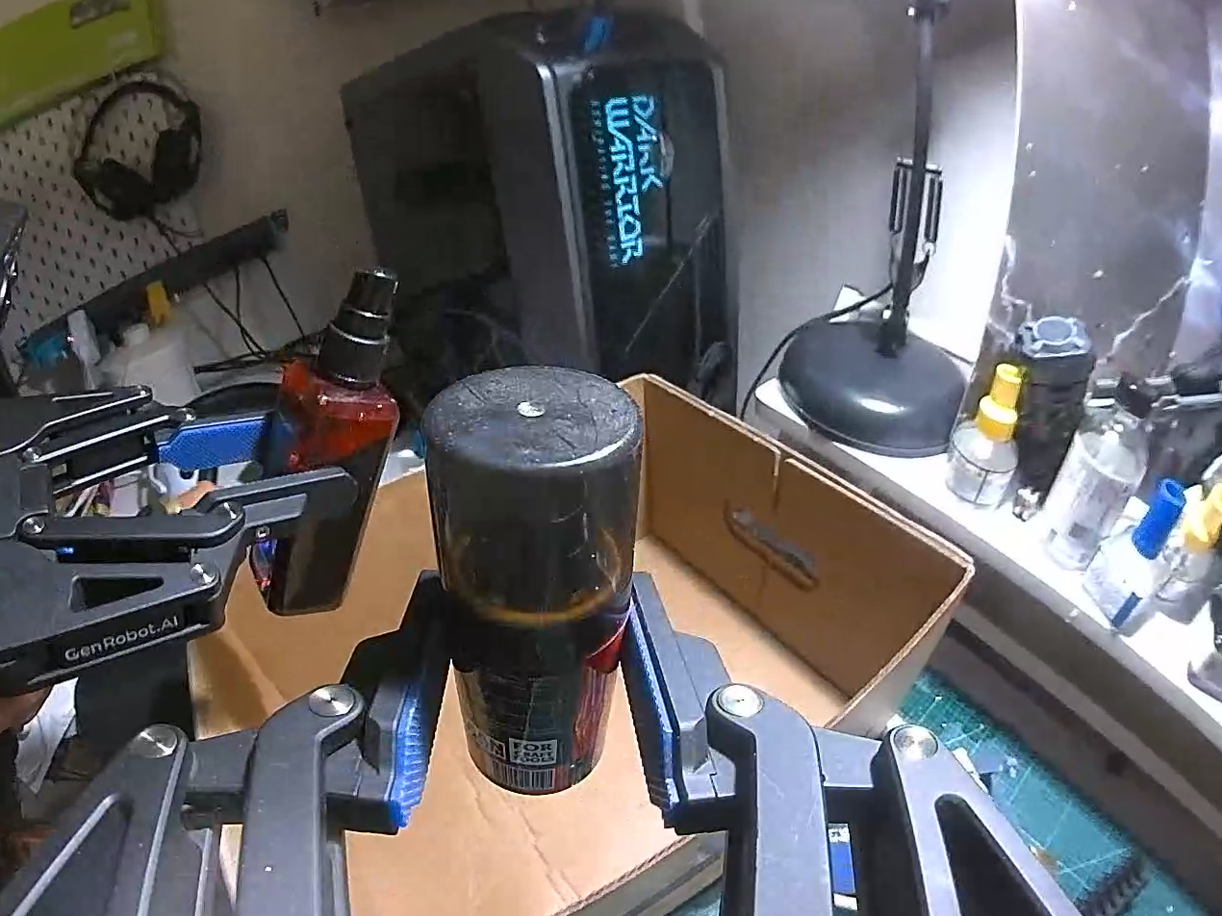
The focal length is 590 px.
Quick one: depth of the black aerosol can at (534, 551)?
0.080 meters

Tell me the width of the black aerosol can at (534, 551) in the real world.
0.030 meters

